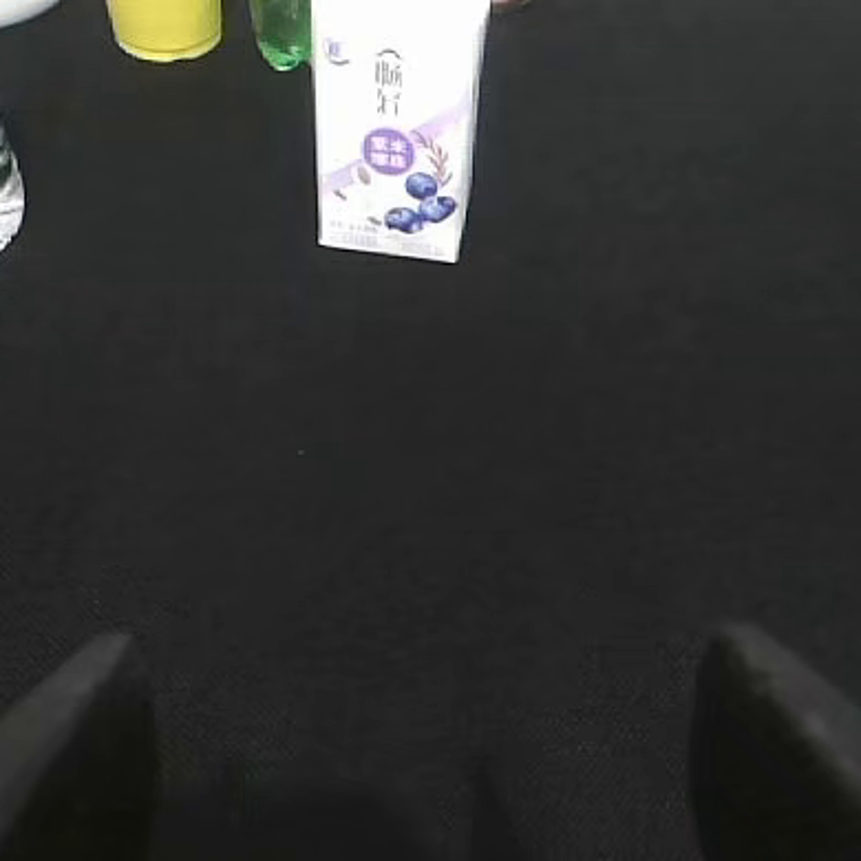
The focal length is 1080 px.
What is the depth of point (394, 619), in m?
0.295
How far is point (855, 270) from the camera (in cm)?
40.0
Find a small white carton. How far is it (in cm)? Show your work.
Position in the image: (396, 60)
Edge pixels: (316, 131), (473, 131)
Size in the image = 473 − 316 = 157 px
True size ≈ 5.1 cm
Distance = focal length × true size ÷ size in the image = 1080 × 5.1 ÷ 157 = 35.1 cm
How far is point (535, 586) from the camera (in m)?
0.304
